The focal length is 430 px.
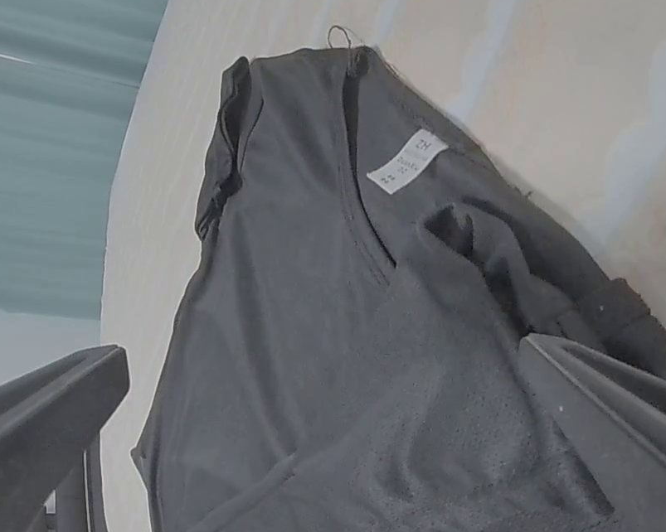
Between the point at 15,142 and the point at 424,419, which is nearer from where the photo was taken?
the point at 424,419

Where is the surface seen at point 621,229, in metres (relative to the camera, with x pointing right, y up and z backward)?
(0.085, 0.006, -0.115)

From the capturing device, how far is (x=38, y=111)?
1549mm

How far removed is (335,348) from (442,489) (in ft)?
0.300

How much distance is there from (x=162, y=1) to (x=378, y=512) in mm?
1755

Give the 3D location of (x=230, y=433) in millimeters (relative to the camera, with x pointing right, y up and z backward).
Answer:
(-74, -128, -322)

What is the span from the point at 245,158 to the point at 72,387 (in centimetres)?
28.5

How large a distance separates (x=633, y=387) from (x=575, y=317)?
1.62 inches

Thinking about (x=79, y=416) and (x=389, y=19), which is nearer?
(x=79, y=416)

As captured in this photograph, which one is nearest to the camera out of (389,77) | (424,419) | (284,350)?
(424,419)

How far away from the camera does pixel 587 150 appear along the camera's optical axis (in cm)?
12.2

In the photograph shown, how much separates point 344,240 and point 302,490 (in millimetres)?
137

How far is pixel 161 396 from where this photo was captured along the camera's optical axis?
1.654 ft

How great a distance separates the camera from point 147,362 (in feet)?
2.015

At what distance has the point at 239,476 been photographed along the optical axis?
304 mm

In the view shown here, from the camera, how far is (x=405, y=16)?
0.633ft

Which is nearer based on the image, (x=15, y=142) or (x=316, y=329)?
(x=316, y=329)

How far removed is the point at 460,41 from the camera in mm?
165

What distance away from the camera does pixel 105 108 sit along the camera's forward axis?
166.1 cm

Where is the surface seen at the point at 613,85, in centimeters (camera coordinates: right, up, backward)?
(8.9, 5.0, -11.2)

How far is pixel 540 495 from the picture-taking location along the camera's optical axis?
0.125 meters

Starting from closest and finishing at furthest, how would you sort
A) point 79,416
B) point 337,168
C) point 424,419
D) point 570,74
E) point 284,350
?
point 79,416
point 570,74
point 424,419
point 337,168
point 284,350

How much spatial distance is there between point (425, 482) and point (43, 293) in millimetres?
2908
